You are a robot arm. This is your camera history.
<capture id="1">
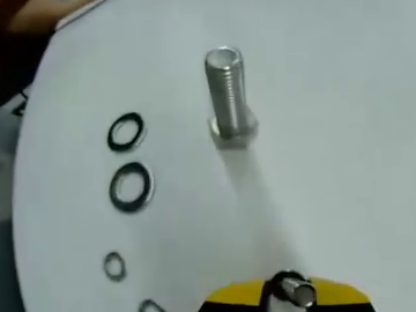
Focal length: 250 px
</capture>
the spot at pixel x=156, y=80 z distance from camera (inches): 8
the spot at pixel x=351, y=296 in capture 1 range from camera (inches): 3
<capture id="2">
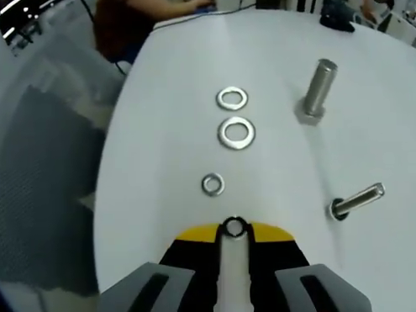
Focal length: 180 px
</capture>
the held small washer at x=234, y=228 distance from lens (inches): 5
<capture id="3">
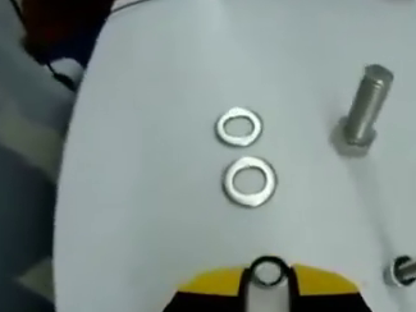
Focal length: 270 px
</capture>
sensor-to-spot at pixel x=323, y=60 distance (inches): 9
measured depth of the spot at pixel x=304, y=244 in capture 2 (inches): 4
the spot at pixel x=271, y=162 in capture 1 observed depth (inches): 6
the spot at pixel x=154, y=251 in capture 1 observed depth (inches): 6
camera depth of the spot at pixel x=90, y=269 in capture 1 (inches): 6
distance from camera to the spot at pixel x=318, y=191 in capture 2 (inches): 5
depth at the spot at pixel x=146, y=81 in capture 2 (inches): 9
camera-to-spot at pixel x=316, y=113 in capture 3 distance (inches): 8
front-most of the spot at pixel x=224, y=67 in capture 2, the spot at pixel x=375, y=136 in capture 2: spot at pixel x=375, y=136 in capture 2
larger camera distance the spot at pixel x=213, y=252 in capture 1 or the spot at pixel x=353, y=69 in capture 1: spot at pixel x=353, y=69 in capture 1
